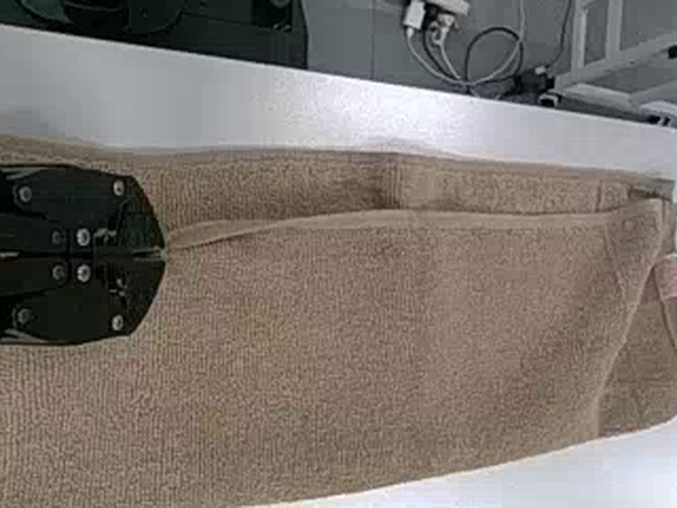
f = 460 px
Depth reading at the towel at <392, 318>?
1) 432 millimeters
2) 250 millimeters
2
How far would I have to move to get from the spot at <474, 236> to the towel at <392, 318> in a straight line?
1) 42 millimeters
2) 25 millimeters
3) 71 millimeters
3
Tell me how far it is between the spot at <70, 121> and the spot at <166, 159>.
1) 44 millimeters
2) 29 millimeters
1
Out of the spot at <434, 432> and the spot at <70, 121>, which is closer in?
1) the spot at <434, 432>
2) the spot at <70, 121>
2
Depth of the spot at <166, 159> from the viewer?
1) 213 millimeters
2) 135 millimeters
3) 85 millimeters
1
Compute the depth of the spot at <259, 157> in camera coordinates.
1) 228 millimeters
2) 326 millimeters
1
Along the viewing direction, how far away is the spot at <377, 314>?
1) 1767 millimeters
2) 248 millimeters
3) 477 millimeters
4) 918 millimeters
2
